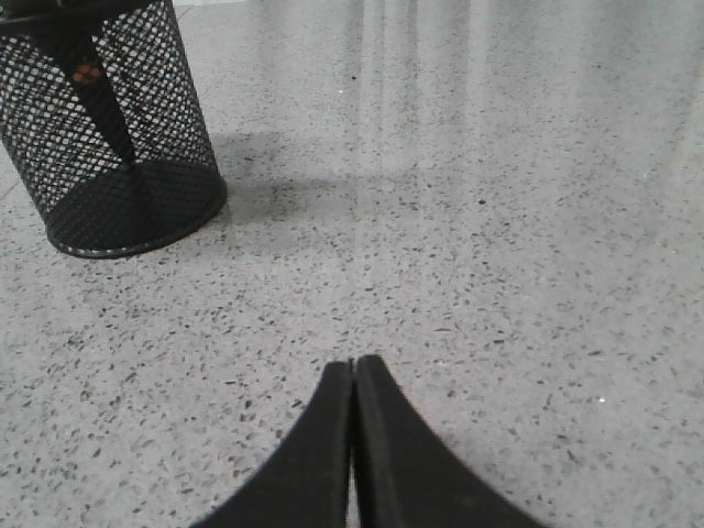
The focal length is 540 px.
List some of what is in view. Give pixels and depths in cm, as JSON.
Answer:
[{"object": "table", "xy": [495, 220], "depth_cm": 22.8}]

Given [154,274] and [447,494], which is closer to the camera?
[447,494]

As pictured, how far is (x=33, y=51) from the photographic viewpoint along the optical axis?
17.5 cm

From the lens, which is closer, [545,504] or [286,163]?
[545,504]

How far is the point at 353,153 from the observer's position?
287 mm

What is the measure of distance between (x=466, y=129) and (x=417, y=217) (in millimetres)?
89

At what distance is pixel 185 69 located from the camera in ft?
0.730

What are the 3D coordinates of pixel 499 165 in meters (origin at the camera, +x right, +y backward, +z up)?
(0.070, -0.264, 0.043)

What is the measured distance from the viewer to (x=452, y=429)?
0.495 ft

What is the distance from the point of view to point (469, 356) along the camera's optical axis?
17.1 centimetres

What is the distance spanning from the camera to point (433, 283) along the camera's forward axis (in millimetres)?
200

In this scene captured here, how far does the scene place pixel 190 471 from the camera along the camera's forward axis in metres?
0.147

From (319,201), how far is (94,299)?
0.103 meters

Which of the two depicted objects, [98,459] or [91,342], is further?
[91,342]

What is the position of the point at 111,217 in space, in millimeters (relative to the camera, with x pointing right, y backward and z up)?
(-101, -225, 15)

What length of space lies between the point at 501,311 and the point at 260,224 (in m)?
0.113

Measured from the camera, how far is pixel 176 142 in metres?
0.230

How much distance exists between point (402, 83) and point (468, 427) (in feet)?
0.871
